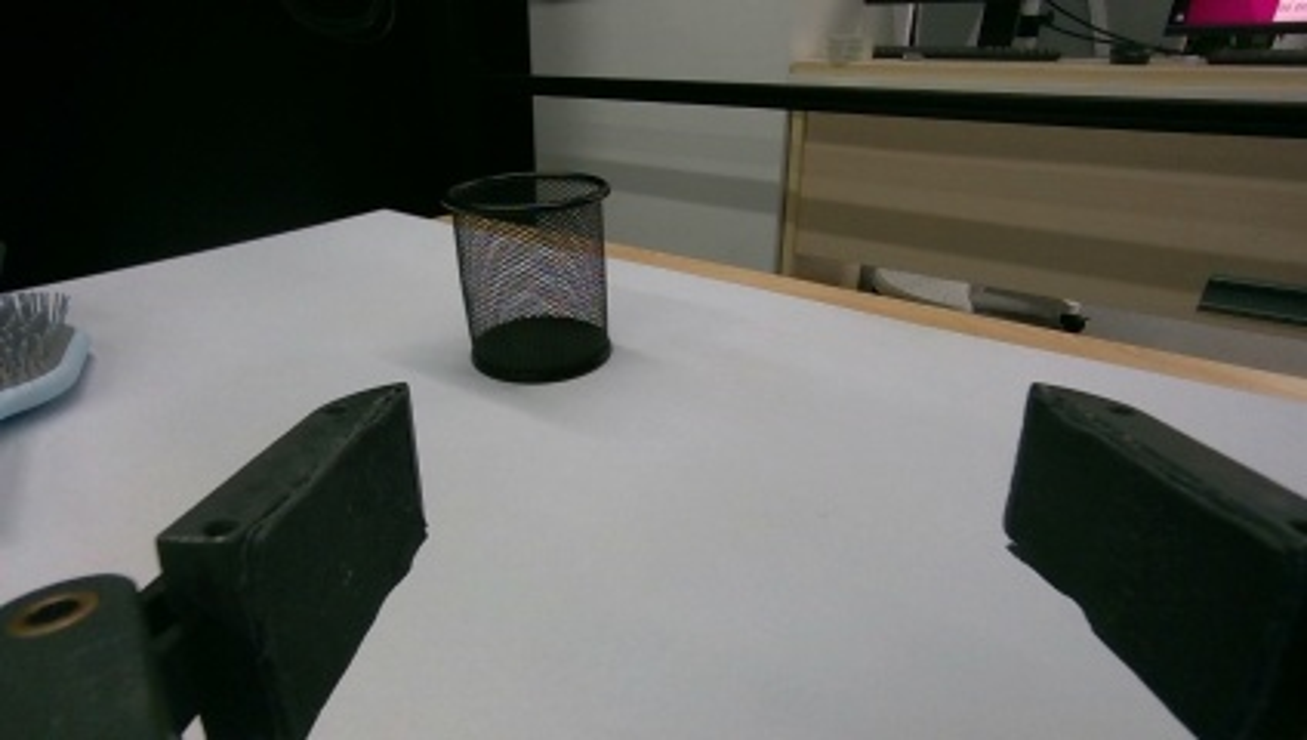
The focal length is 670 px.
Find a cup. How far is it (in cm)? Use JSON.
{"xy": [528, 214], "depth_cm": 32.7}
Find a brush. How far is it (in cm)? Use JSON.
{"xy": [41, 346], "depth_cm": 38.2}
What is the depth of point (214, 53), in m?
0.965
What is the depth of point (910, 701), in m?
0.191
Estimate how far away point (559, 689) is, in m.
0.195
